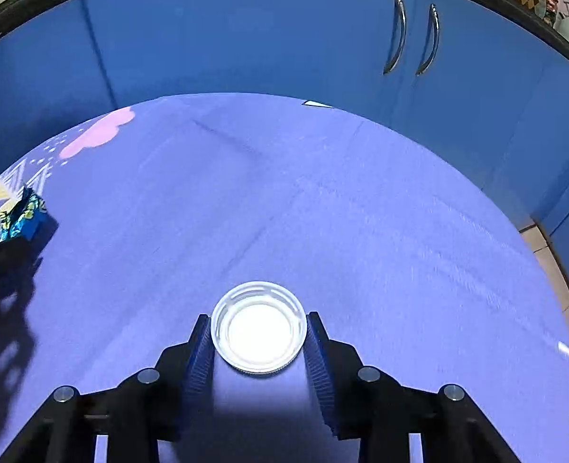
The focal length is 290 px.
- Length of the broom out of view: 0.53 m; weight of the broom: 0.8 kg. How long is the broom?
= 0.53 m
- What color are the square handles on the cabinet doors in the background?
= The handles are curved, not square; they're silvery.
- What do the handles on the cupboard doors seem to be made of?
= Shiny metal
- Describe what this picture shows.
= A black two-fingered gripper is positioned around a small white disc above a rounded blue surface, with blue cabinets behind it.
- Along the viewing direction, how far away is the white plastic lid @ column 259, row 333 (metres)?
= 0.112
